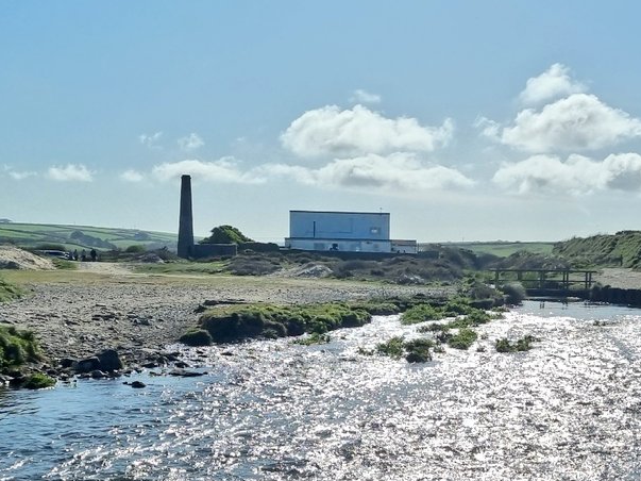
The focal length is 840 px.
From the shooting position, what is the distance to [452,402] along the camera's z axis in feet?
72.3

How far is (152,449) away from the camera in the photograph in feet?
54.9

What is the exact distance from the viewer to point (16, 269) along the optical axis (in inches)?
2642

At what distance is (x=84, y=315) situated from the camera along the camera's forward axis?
116 feet

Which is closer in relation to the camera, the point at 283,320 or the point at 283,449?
the point at 283,449

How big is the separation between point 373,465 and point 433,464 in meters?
1.15

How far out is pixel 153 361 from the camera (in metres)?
26.8

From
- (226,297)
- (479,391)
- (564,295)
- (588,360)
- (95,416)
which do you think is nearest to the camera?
(95,416)

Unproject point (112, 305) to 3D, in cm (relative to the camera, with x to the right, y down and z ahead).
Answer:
(-1001, 314, 4027)

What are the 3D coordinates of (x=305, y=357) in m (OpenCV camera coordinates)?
(-0.53, 4.15, 29.83)

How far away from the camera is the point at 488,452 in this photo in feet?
55.4

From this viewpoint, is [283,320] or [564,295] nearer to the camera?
[283,320]

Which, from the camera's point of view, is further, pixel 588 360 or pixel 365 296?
pixel 365 296

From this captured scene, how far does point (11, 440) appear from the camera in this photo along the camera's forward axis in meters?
16.9

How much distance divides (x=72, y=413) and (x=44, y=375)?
155 inches

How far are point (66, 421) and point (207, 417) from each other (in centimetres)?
316

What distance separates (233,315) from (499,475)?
21.1 meters

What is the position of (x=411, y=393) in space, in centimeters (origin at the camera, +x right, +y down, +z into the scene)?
(257, 429, 2355)

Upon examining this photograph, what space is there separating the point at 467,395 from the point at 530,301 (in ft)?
143

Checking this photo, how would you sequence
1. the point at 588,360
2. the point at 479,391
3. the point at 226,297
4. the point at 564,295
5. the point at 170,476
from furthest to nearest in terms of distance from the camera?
the point at 564,295, the point at 226,297, the point at 588,360, the point at 479,391, the point at 170,476

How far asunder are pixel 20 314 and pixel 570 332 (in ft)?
82.4

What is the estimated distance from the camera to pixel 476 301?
180ft

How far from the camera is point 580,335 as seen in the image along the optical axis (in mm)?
39295
